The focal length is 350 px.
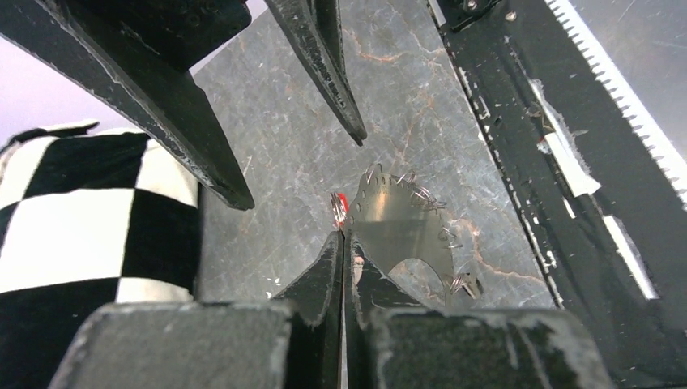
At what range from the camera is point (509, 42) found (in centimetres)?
39.7

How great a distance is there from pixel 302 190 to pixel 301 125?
0.117m

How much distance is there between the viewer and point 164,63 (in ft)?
0.460

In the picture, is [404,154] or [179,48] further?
[404,154]

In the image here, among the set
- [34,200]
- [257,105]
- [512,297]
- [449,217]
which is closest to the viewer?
[512,297]

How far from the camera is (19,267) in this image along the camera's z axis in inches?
18.51

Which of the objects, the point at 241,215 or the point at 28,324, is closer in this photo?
the point at 28,324

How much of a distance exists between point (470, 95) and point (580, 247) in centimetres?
20.5

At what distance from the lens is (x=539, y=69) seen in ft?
1.211

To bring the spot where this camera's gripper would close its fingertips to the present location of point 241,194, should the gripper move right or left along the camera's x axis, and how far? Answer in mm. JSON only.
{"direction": "left", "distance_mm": 39}

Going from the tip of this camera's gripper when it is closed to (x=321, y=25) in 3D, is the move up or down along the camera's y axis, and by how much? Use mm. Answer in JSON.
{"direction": "up", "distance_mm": 85}

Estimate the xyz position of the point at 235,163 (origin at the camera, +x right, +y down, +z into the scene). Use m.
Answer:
(-0.047, -0.013, 0.146)

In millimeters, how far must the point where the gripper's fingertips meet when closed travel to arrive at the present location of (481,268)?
249

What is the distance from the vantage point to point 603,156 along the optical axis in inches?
12.33

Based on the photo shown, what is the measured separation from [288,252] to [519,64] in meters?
0.381

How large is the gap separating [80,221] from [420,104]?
517 mm

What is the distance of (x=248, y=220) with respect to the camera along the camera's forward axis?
1.918 ft

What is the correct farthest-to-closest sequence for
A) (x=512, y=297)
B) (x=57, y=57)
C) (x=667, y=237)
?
(x=512, y=297), (x=667, y=237), (x=57, y=57)

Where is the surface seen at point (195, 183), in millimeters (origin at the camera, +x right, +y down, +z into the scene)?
(-293, -23, 666)

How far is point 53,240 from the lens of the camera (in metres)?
0.492

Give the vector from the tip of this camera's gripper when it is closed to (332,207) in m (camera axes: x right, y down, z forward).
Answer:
(-0.021, -0.003, 0.337)

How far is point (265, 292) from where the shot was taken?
1.710 feet

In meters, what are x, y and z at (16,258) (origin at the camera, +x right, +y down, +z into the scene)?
(-0.457, 0.086, 0.477)

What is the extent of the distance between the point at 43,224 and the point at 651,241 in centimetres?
72.3

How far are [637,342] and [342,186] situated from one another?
34.2cm

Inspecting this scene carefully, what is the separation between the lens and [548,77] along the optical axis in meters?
0.361

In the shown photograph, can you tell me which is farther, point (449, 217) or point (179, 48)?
point (449, 217)
